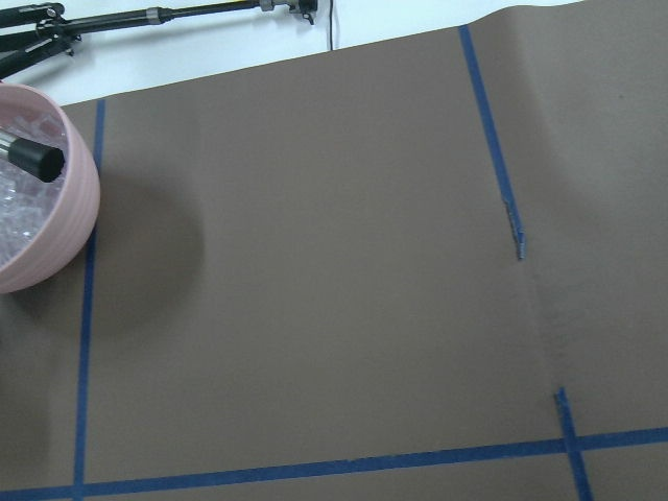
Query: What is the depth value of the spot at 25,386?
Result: About 44.7 cm
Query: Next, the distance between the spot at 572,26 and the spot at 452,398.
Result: About 37.1 cm
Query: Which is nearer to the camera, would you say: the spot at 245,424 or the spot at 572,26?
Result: The spot at 245,424
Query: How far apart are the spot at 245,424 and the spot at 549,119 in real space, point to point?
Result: About 37.8 cm
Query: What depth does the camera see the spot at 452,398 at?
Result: About 38.3 cm
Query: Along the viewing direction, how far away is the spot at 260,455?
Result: About 39.3 cm
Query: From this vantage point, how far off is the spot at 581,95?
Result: About 44.4 cm
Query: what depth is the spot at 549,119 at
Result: About 44.0 cm
